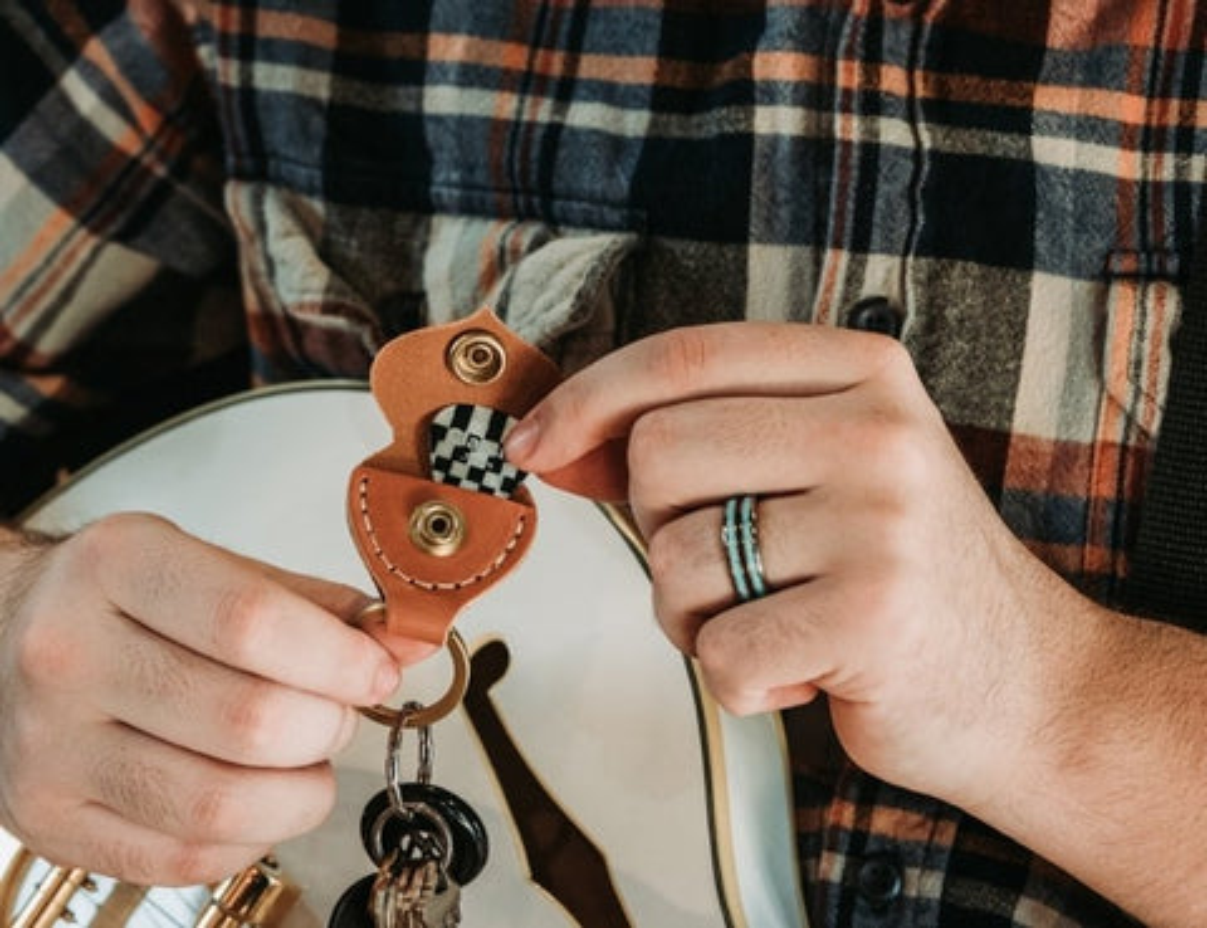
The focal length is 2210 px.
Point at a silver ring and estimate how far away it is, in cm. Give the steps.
Location: (743, 546)
Edges: (738, 496), (750, 599)
Size in pixels = sqrt((750 - 738)^2 + (599 - 496)^2) = 104 px
Real size: about 2.2 cm
Depth = focal length * real size / size in pixels = 2210 * 2.2 / 104 = 46.8 cm
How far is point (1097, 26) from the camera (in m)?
0.57
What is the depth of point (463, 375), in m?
0.48
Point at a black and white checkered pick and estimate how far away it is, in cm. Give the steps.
Location: (471, 448)
Edges: (441, 411), (509, 496)
Size in pixels = sqrt((509 - 441)^2 + (496 - 411)^2) = 109 px
Real size: about 2.4 cm
Depth = focal length * real size / size in pixels = 2210 * 2.4 / 109 = 48.7 cm
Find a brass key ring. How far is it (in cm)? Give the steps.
Location: (436, 705)
Edges: (383, 602), (423, 725)
Size in pixels = sqrt((423 - 383)^2 + (725 - 602)^2) = 129 px
Real size: about 2.9 cm
Depth = focal length * real size / size in pixels = 2210 * 2.9 / 129 = 49.7 cm
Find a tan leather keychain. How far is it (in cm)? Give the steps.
Location: (443, 476)
Edges: (408, 723), (479, 310)
Size in pixels = sqrt((479 - 408)^2 + (723 - 310)^2) = 419 px
Real size: about 9.1 cm
Depth = focal length * real size / size in pixels = 2210 * 9.1 / 419 = 48.0 cm
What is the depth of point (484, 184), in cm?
63.1
